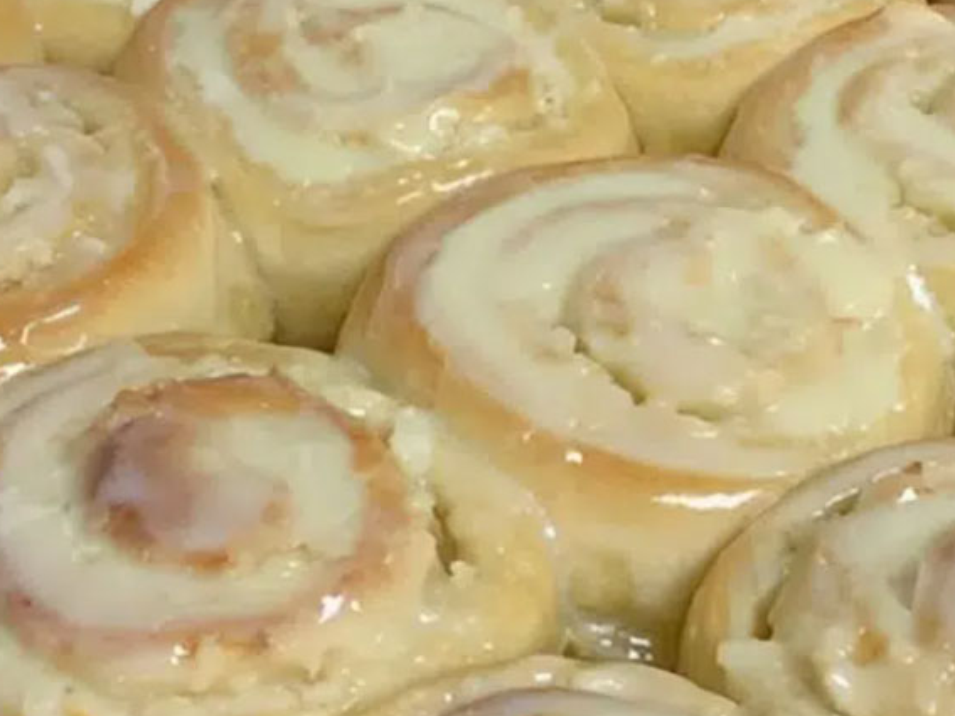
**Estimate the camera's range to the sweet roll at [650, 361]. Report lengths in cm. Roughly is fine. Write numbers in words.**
Thirty-nine centimetres

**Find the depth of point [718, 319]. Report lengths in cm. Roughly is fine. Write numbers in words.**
Forty centimetres

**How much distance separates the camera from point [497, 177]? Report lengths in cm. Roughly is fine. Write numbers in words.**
Forty-three centimetres

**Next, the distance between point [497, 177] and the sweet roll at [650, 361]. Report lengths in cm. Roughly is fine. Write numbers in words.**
Five centimetres

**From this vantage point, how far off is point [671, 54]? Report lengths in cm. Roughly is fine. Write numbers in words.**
Forty-six centimetres

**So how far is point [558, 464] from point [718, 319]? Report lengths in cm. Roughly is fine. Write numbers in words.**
Three centimetres

